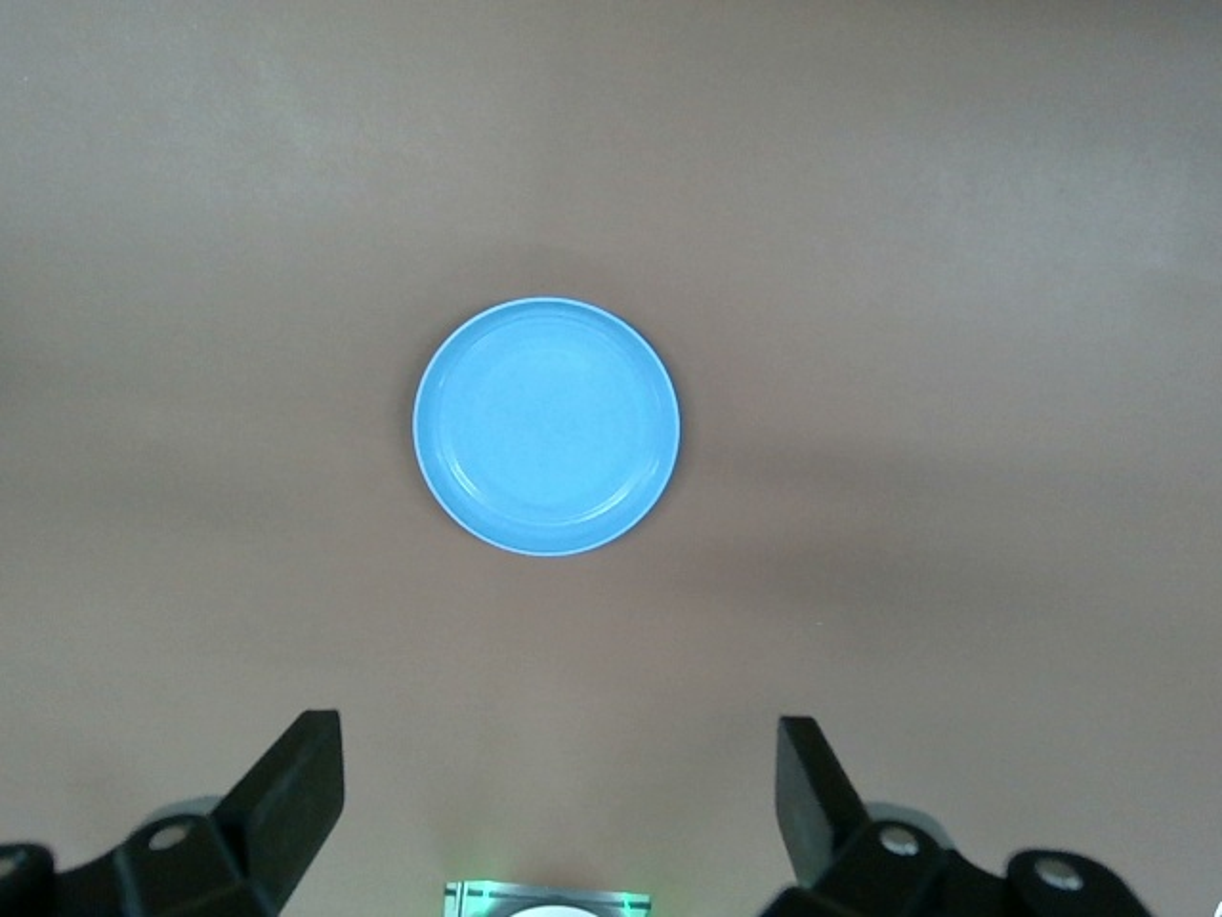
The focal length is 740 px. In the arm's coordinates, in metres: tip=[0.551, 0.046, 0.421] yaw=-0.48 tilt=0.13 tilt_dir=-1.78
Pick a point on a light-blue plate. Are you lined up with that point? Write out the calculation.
Light-blue plate: pixel (545, 425)
Spot straight below the gripper: (577, 410)
Offset right in the picture ≈ -0.025 m
Offset up in the picture ≈ -0.011 m
Picture right, in the arm's axes = (cos(yaw), sin(yaw)) = (cos(-0.48), sin(-0.48)) = (0.887, -0.462)
Picture up, in the arm's axes = (-sin(yaw), cos(yaw)) = (0.462, 0.887)
Move = offset right × picture right + offset up × picture up = -0.025 × (0.887, -0.462) + (-0.011) × (0.462, 0.887) = (-0.027, 0.002) m
Target = tip + move = (0.551, 0.046) + (-0.027, 0.002) = (0.524, 0.048) m
Length of the move = √((-0.027)² + 0.002²) = 0.027 m
Lined up (within 0.02 m)? 0.027 ≥ 0.02, so no
